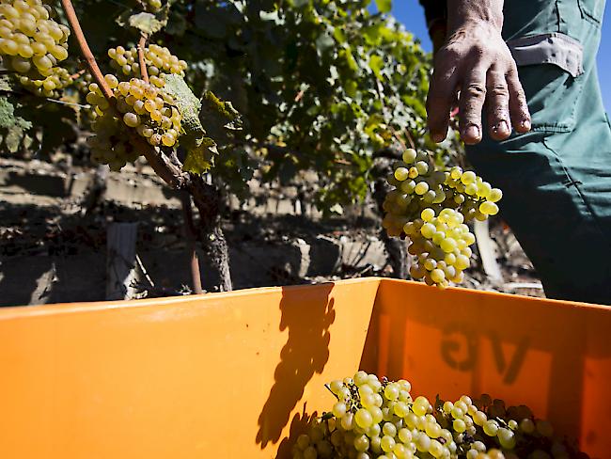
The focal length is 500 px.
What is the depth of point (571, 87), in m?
0.848
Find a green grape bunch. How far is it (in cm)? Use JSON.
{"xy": [436, 214], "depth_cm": 61.8}
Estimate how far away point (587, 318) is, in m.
0.593
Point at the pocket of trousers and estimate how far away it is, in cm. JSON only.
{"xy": [550, 78], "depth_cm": 83.4}
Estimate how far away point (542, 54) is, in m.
0.819
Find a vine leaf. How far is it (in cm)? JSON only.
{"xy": [191, 127], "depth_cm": 68.4}
